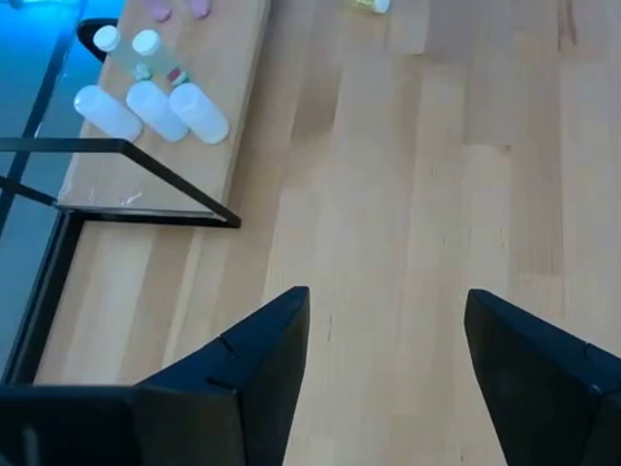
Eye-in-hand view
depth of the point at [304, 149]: 469 mm
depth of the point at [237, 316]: 430 mm
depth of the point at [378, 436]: 358 mm
